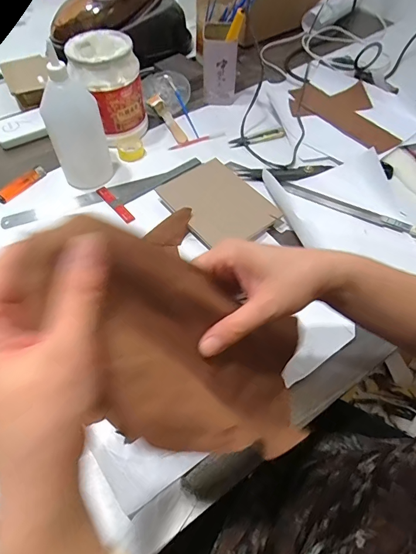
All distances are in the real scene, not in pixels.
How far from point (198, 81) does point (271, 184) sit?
0.32 metres

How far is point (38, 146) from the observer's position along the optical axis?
677mm

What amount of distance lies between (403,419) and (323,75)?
1.00 meters

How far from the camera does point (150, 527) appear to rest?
0.35m

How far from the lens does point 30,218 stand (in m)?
0.60

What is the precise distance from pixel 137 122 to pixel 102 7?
0.30 m

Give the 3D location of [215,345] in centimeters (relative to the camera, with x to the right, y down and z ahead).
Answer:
(0.6, 5.2, 28.6)

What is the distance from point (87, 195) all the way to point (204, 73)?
0.35 m

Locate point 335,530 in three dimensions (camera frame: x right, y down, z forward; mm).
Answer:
(97, 192, 289)

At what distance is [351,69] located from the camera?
84.2 cm

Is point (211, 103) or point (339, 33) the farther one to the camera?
point (339, 33)

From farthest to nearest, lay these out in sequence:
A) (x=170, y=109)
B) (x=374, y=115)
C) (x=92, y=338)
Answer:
(x=374, y=115) > (x=170, y=109) > (x=92, y=338)

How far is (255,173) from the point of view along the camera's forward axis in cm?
64.9

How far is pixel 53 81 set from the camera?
50.9cm

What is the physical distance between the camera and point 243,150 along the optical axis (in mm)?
694

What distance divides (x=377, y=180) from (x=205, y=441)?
54.4 cm

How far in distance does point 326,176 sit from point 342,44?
2.446ft

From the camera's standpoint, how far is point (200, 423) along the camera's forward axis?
22.5cm

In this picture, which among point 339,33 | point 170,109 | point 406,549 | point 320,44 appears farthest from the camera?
point 320,44

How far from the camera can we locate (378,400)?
1.19 metres

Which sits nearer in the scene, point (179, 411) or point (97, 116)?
point (179, 411)

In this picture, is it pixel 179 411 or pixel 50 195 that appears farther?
pixel 50 195

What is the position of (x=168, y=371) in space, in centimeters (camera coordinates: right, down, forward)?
(-2.4, 5.7, 22.9)
